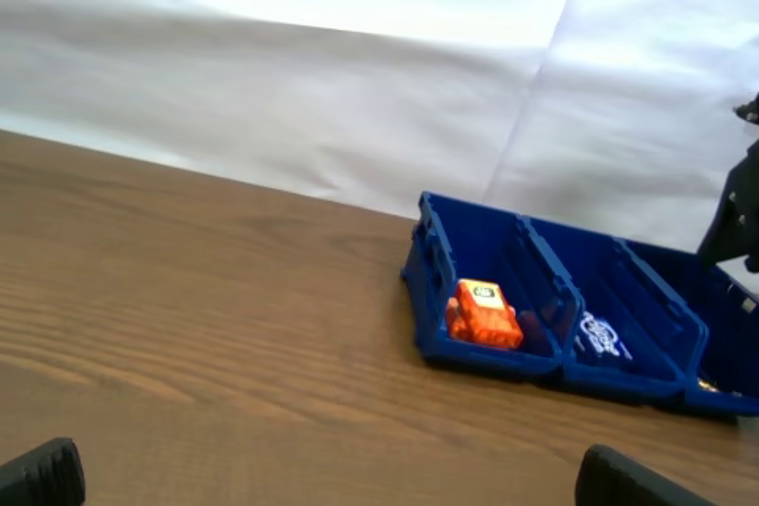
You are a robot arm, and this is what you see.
Query: The tray at (x=584, y=339) left of the gripper?
(A) No (B) Yes
Result: A
Query: how far do I still have to push forward to be even with the tray at (x=584, y=339)
(A) 11 inches (B) 6 inches
Result: A
